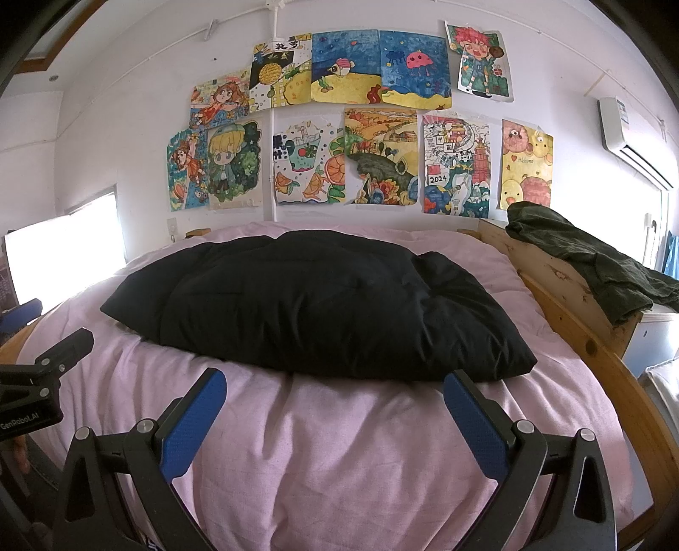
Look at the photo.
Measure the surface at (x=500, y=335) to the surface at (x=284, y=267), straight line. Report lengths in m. 0.220
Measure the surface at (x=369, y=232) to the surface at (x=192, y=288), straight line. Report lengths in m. 0.644
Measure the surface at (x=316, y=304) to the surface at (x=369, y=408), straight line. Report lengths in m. 0.105
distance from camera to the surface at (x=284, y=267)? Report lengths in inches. 10.3
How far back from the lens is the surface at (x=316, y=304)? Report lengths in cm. 22.7
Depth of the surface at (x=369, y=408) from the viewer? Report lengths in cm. 21.6
